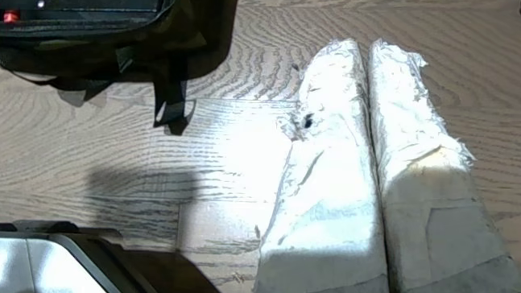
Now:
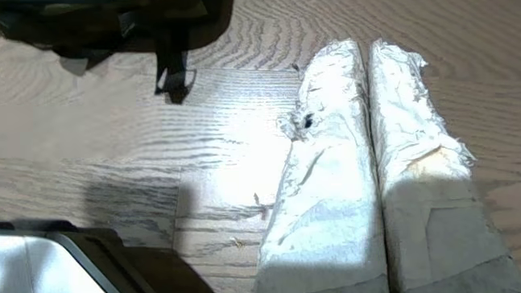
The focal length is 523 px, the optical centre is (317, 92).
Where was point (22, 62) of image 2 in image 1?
[20, 92]
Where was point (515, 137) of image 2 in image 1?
[520, 168]
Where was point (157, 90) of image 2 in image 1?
[156, 123]
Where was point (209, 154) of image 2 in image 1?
[209, 187]
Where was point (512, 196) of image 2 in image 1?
[517, 228]
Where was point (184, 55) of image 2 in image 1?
[183, 85]
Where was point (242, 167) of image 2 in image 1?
[243, 200]
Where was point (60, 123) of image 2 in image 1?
[58, 155]
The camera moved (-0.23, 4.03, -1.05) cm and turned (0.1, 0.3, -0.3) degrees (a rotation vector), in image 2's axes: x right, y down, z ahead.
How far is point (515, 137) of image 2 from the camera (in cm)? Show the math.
In image 1: (520, 168)
Lens distortion: small
Without the rotation = (520, 168) rotated by (-0.1, -0.3, 0.3) degrees = (517, 170)
Parallax in y = 170 - 137 = 33 px
Pixels from centre = 170 - 92 = 78 px
Depth = (focal length * move down - pixels from centre * move ahead) / parallax = (523 * 4.03 - 78 * (-1.05)) / 33 = (2107.69 - (-81.9)) / 33 = 2189.59 / 33 = 66.4 cm
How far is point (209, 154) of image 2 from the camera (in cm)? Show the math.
In image 1: (209, 187)
Lens distortion: small
Without the rotation = (209, 187) rotated by (-0.1, -0.3, 0.3) degrees = (206, 187)
Parallax in y = 187 - 154 = 33 px
Pixels from centre = 187 - 92 = 95 px
Depth = (focal length * move down - pixels from centre * move ahead) / parallax = (523 * 4.03 - 95 * (-1.05)) / 33 = (2107.69 - (-99.75)) / 33 = 2207.44 / 33 = 66.9 cm
